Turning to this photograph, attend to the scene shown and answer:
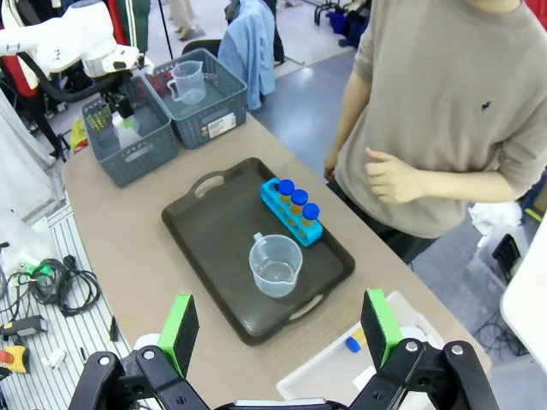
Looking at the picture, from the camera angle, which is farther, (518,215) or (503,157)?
(518,215)

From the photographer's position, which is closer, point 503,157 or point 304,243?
point 503,157

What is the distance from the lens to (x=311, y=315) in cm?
60.7

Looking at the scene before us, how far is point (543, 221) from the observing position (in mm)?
702

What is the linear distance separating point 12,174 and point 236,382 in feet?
6.319

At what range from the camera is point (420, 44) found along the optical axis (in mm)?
436

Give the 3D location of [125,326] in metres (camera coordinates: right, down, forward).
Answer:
(-0.327, 0.266, 0.599)

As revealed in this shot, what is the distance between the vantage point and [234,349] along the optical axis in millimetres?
575

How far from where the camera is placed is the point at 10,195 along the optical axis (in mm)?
1553

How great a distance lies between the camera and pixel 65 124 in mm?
2316

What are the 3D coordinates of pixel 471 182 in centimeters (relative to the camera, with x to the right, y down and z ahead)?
(38.1, -4.4, 51.7)

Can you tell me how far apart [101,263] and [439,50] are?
0.837 meters

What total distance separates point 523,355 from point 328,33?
3.360 m

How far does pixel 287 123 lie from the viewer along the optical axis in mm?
2208

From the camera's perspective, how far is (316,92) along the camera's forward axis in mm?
2402

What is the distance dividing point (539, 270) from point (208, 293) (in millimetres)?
871

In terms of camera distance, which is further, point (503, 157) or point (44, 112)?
point (44, 112)
